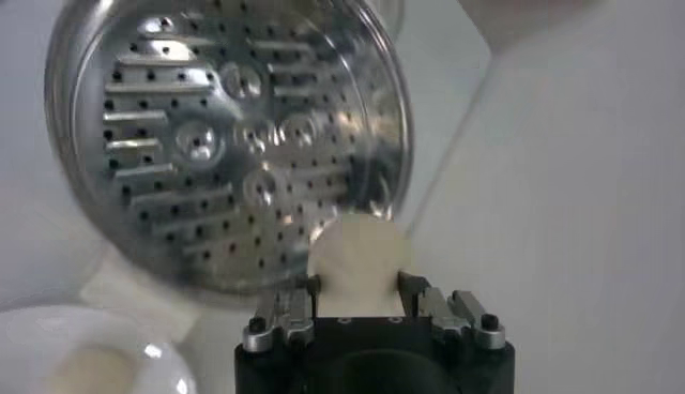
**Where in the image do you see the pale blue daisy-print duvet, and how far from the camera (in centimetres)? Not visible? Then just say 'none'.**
none

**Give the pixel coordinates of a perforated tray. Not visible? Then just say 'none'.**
[230, 129]

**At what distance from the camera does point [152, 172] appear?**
30 centimetres.

